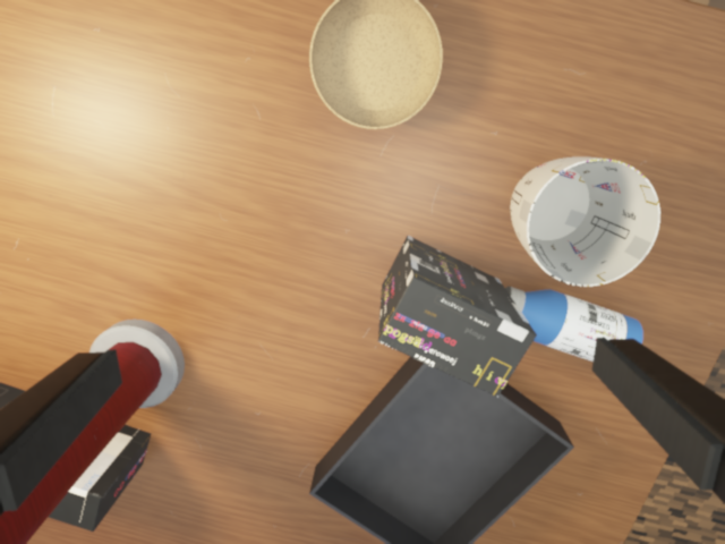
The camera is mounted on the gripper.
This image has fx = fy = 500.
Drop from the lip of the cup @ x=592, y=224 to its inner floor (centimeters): 10 cm
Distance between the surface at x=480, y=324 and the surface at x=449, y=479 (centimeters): 26 cm
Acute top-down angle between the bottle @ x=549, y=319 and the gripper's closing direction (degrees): 20 deg
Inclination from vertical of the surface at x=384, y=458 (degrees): 90 deg
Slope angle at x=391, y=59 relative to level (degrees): 0 deg
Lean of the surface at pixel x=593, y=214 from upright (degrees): 14 deg
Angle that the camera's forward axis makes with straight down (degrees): 17 deg
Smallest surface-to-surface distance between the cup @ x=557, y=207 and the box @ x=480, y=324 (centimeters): 4 cm
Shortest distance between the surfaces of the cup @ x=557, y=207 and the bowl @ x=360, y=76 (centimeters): 10 cm
